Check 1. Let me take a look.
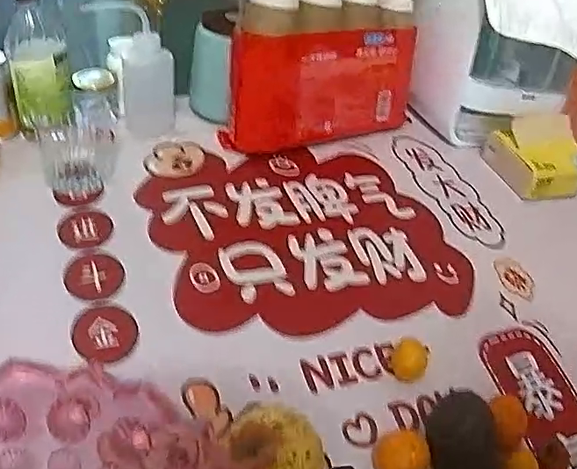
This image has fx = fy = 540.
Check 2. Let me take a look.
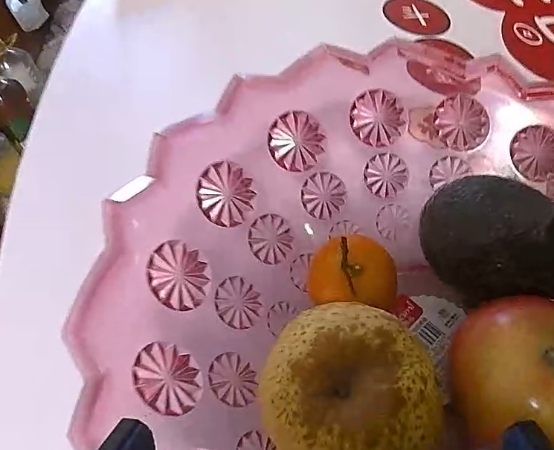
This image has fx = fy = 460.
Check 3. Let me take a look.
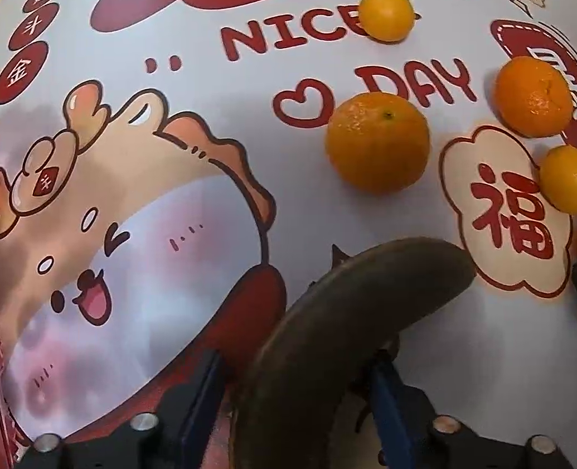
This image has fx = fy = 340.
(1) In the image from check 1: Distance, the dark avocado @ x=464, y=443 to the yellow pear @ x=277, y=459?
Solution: 141 mm
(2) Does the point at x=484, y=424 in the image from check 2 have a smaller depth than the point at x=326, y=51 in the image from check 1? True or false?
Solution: True
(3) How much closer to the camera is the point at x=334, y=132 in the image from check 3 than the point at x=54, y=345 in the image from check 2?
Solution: 99 mm
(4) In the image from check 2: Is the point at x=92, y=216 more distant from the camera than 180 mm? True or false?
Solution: True
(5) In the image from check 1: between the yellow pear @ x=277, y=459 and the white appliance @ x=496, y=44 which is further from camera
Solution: The white appliance
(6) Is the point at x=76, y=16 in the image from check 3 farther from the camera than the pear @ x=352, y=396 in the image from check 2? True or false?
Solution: True
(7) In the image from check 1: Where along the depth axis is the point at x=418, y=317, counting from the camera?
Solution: 495 mm
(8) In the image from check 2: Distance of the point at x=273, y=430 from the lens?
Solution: 141 mm
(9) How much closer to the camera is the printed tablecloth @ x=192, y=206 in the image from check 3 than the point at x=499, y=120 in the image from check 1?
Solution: 591 mm
